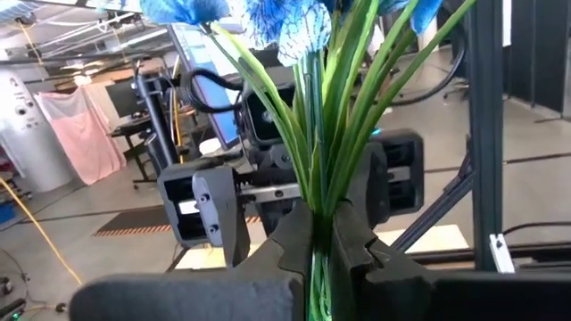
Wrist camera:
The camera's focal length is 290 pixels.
(1) what is distance of the point at 95,243 to the camera
Round it.
Solution: Roughly 300 centimetres.
(2) From the camera, how far is the stems near 335,134? Round it.
Solution: Roughly 10 centimetres.
(3) Of the point at 234,136 and the point at 350,301, which has the smaller depth?
Solution: The point at 350,301.
(4) The point at 72,96 or the point at 157,226, farther from camera?
Solution: The point at 72,96.
